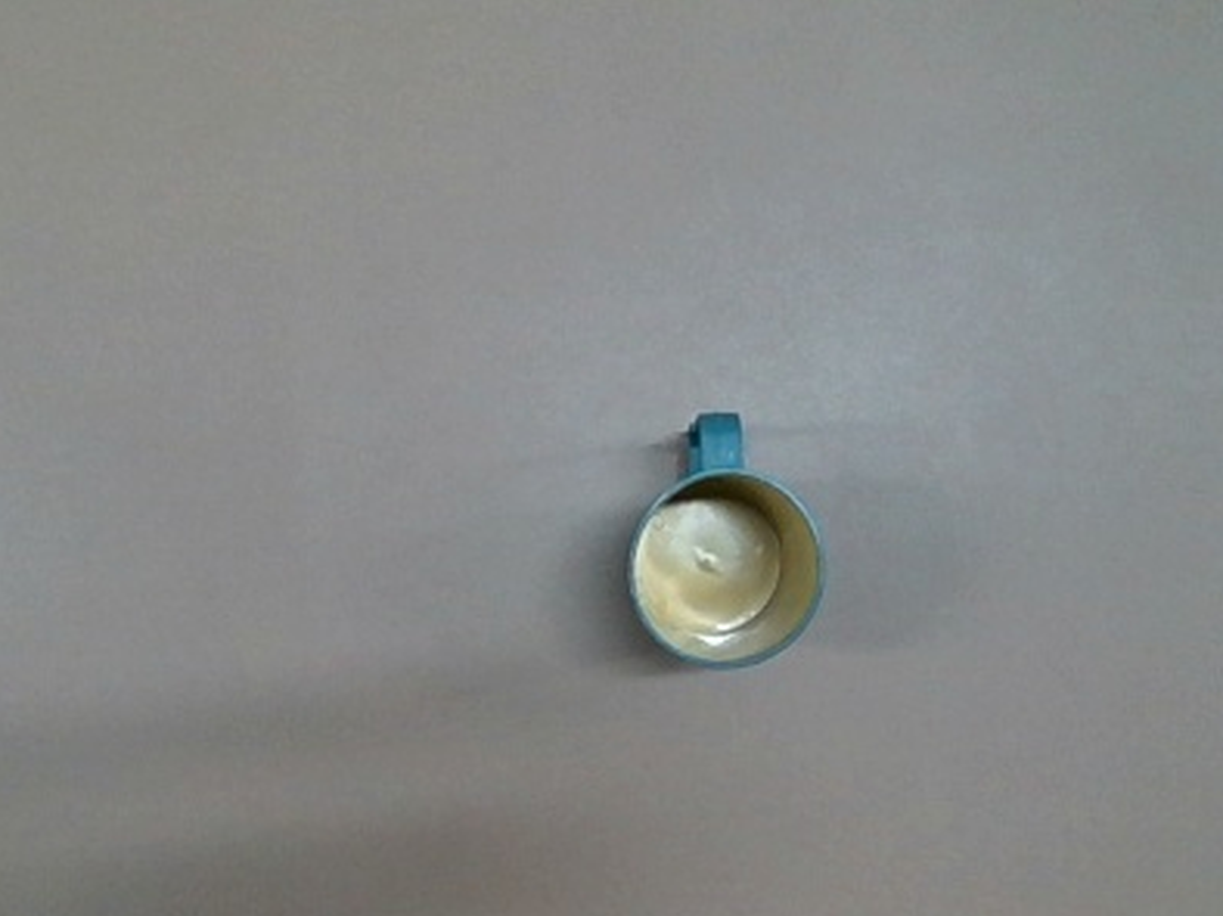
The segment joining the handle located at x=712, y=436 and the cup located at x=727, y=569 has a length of 79 mm.
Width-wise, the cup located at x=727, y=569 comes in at 94 mm.
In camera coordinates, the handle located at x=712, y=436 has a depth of 536 mm.
